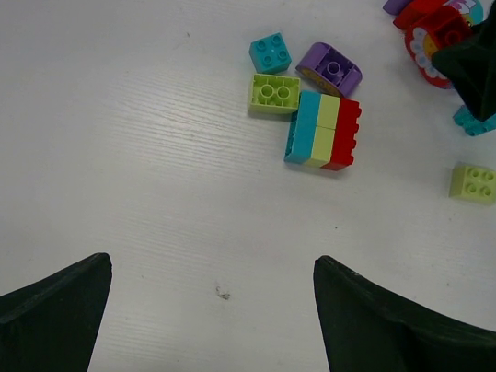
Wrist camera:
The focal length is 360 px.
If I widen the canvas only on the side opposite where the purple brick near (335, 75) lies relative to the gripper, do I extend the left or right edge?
left
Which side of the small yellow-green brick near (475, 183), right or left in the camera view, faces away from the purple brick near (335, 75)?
right
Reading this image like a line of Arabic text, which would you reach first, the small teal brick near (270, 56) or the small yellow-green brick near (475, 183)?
the small yellow-green brick
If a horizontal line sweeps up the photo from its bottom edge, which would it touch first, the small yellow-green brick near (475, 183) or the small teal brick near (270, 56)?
the small yellow-green brick
